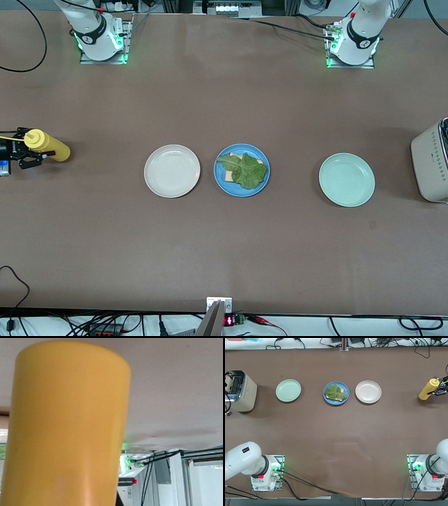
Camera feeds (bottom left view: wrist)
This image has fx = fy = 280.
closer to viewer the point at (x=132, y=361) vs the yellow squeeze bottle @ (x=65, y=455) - the yellow squeeze bottle @ (x=65, y=455)
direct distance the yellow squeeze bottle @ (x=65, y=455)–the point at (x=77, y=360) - 39 mm
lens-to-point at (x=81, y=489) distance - 112 mm
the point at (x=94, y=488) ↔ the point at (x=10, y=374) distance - 188 mm
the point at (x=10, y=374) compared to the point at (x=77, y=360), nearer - the point at (x=77, y=360)
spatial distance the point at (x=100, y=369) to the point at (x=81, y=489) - 49 mm
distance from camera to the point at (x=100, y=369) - 118 mm
